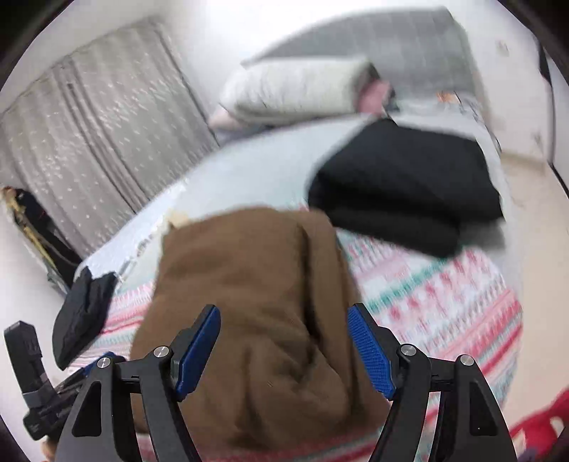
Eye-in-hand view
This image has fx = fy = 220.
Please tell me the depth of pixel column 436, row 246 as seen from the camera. 23.9 centimetres
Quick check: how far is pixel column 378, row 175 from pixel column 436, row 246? 12.2 centimetres
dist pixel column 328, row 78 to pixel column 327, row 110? 19.6 centimetres
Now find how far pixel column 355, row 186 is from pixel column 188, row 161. 260.3 centimetres
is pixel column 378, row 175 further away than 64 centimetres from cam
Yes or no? No
